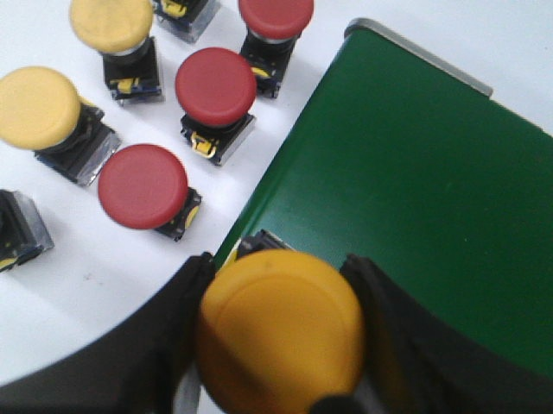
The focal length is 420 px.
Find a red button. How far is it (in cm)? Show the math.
Pixel: (143, 181)
Opposite edges: (98, 186), (187, 186)
Apparent span = 187 − 98 = 89 px
Real span ≈ 3.7 cm
Distance = focal length × real span ÷ apparent span = 420 × 3.7 ÷ 89 = 17.5 cm
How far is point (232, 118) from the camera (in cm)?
19.7
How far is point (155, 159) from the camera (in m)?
0.187
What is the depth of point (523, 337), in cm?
19.5
